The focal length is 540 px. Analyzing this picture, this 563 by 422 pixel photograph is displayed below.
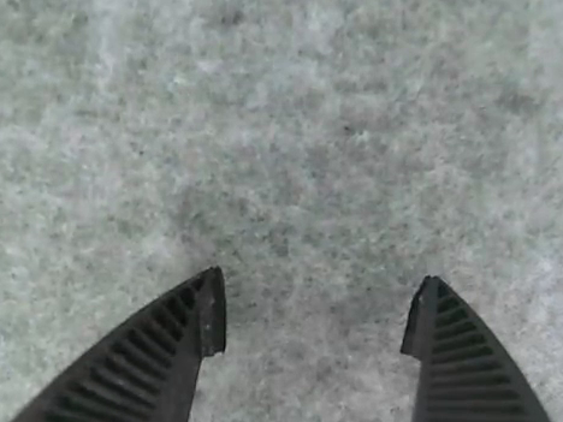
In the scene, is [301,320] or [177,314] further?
[301,320]

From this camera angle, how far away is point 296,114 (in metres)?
0.117

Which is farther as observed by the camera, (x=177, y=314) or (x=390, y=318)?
(x=390, y=318)

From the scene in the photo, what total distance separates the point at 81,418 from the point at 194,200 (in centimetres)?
5.1

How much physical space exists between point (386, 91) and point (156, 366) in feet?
0.239

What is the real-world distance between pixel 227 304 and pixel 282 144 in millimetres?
39

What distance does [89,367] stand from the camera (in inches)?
3.49

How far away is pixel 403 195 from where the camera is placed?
0.404 ft

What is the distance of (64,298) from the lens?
12.0cm

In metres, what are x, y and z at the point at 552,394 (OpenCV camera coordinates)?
(0.068, 0.046, 0.139)

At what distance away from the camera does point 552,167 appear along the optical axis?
0.125 m

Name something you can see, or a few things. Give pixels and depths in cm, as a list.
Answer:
- grey tabletop [353, 94]: 11.7 cm

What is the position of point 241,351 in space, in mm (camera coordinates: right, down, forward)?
(-9, 33, 128)

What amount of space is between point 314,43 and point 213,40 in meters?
0.021

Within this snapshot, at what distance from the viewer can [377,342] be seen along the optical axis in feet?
0.429

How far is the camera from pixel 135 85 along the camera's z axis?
11.2 centimetres

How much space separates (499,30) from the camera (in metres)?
0.117
